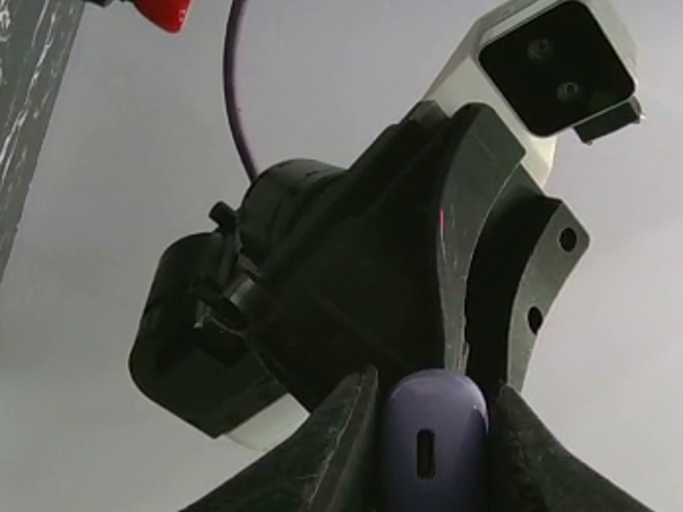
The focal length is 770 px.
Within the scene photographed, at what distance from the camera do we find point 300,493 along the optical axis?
0.086 meters

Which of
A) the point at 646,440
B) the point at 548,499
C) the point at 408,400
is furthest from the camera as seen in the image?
the point at 646,440

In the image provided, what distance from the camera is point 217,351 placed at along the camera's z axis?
1.068 ft

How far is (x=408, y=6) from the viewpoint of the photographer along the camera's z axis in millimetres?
731

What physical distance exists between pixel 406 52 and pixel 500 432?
2.186 feet

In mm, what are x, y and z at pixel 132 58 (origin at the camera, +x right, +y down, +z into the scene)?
(-180, -172, 709)

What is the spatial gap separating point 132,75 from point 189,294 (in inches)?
16.88

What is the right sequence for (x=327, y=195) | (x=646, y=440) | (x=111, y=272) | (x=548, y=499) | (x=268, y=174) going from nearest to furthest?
1. (x=548, y=499)
2. (x=327, y=195)
3. (x=268, y=174)
4. (x=111, y=272)
5. (x=646, y=440)

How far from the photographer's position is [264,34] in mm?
720

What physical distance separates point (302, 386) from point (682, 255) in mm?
731

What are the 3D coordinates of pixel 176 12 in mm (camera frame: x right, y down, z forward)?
(-120, -179, 596)

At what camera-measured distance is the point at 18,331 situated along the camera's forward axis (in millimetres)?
761

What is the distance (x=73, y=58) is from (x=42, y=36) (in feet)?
0.542

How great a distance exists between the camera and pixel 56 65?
625 mm

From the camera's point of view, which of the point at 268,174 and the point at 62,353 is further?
the point at 62,353

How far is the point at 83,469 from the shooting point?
0.811 meters

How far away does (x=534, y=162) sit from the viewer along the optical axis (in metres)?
0.270

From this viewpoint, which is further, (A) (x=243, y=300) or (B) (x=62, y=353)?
(B) (x=62, y=353)

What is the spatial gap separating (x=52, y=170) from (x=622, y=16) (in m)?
0.564

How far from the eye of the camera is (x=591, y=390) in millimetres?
855

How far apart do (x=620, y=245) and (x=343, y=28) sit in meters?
0.371

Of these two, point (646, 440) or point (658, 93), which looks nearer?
point (658, 93)

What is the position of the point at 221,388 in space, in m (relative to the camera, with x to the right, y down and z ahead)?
(-0.050, 0.056, 0.333)
